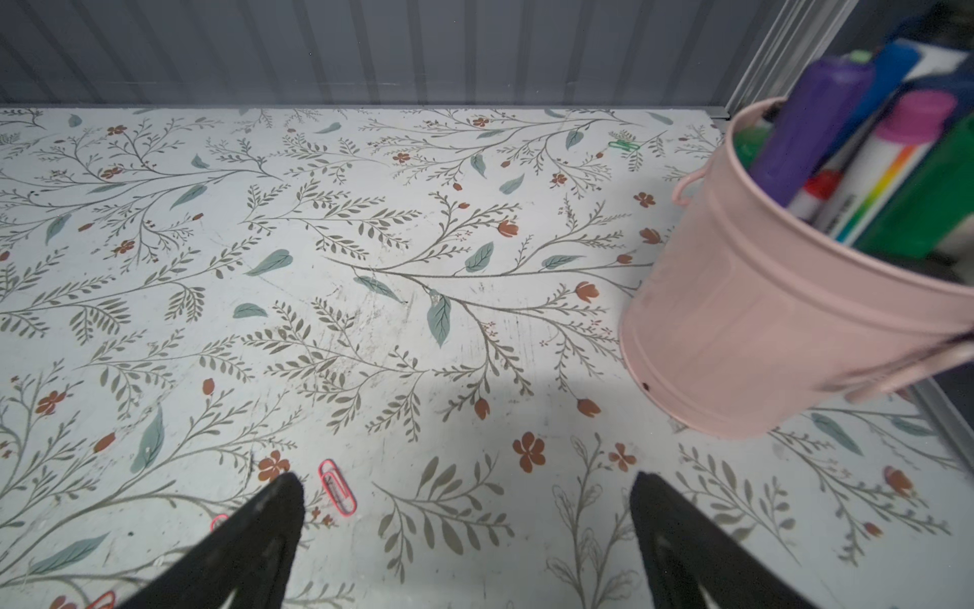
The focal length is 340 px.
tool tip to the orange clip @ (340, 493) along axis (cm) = 4.3
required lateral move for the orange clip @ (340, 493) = left
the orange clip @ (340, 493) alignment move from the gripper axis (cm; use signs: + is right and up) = [-6.3, -6.2]
